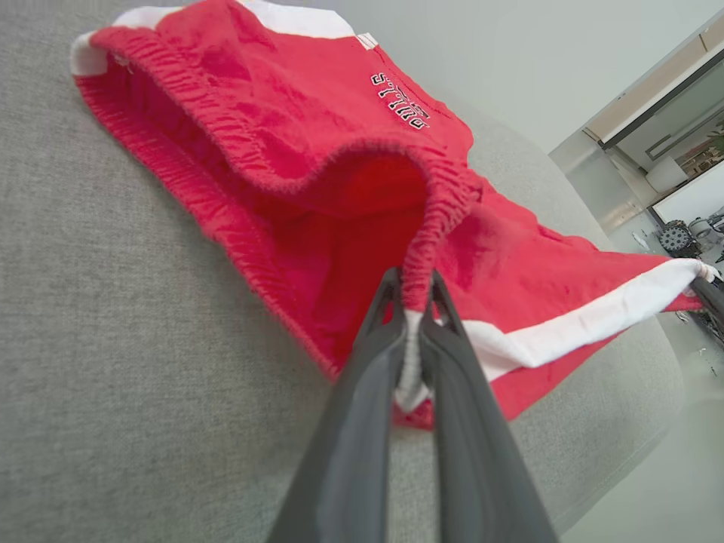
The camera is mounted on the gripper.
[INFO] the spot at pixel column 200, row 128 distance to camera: 164 mm
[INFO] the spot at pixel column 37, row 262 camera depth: 119 mm
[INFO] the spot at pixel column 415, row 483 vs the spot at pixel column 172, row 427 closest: the spot at pixel column 172, row 427
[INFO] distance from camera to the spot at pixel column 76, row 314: 120 mm
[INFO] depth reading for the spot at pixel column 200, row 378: 132 mm
